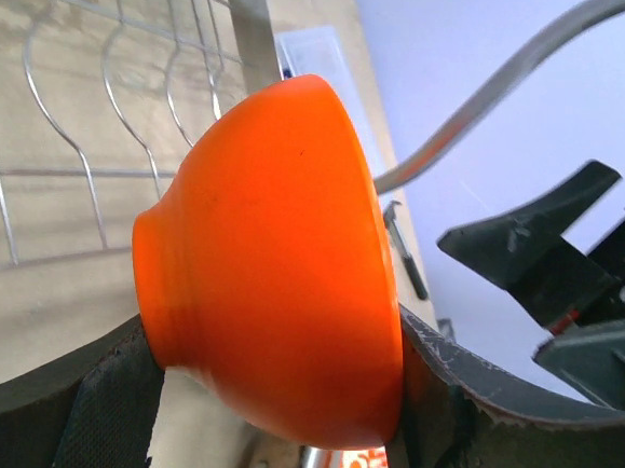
Tell me the distance from the viewpoint to point (540, 246).
about 11.7 inches
Tell me the distance from the viewpoint to point (502, 216).
about 11.2 inches
Tell me the distance from the viewpoint to point (452, 137).
about 10.1 inches
Tell me the distance from the viewpoint to point (53, 100).
about 9.5 inches
Tell me the distance from the viewpoint to point (436, 139).
about 10.3 inches
Tell me the distance from the viewpoint to point (130, 38).
about 11.6 inches
